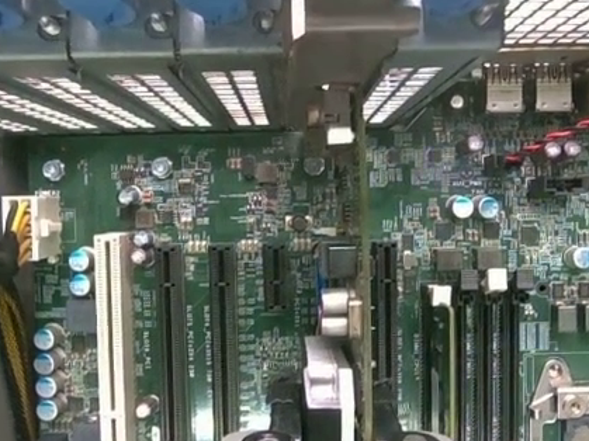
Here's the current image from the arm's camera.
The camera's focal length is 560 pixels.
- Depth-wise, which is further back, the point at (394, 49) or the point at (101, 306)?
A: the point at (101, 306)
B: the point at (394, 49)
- A
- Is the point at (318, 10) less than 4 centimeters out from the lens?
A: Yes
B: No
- B
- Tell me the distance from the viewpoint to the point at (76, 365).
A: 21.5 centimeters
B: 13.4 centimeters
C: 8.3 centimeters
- A
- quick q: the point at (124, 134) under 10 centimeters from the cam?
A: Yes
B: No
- B
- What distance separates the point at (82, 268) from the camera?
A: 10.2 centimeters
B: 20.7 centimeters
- B
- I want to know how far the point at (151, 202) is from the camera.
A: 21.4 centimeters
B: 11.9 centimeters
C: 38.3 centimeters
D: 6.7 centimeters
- A
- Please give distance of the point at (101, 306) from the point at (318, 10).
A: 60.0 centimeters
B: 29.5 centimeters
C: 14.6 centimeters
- C
